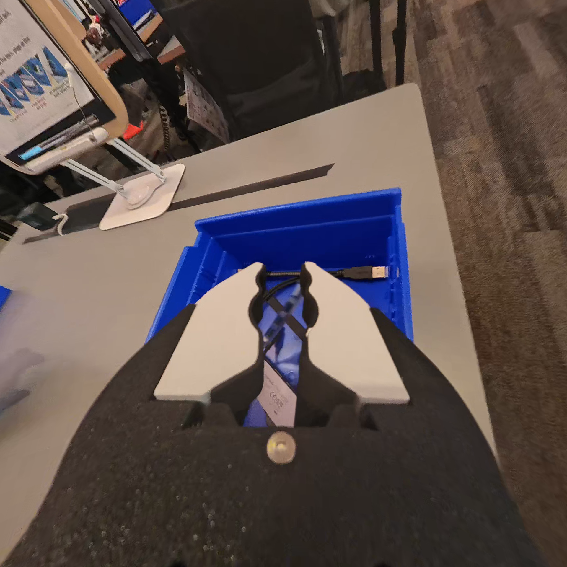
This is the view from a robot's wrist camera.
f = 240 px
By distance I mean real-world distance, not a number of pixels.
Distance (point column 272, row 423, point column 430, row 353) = 163mm
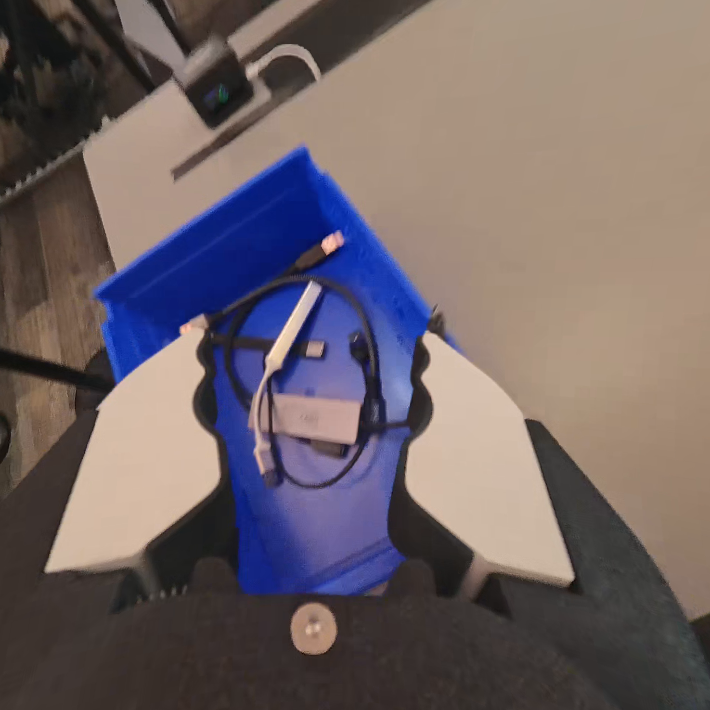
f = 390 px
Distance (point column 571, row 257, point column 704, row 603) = 243mm
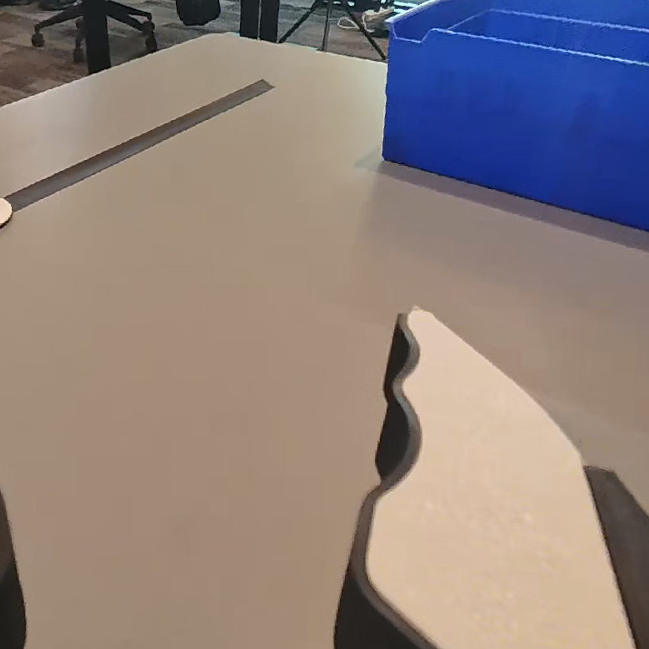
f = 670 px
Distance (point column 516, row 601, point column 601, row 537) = 16mm
